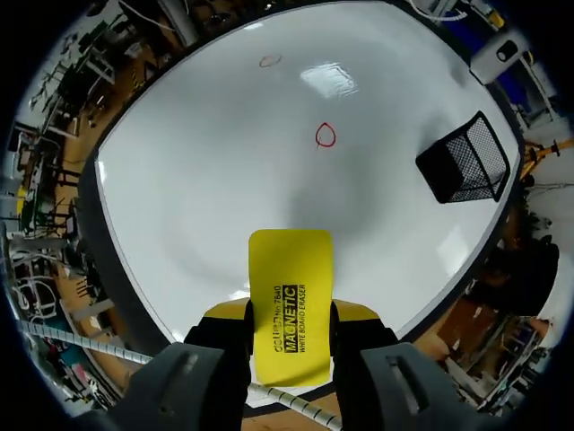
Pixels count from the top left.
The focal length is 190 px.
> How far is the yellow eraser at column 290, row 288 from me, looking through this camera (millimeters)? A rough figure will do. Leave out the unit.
95
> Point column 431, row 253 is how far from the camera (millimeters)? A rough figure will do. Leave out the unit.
194
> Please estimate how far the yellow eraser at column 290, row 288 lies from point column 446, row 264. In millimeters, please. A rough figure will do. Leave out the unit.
237
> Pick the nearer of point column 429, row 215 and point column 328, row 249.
point column 328, row 249
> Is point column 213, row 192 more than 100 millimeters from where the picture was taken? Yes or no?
yes
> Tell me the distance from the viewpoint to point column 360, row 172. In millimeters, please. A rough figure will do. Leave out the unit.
200
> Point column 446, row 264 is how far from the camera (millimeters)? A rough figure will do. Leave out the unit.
192
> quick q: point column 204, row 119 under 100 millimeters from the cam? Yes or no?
no
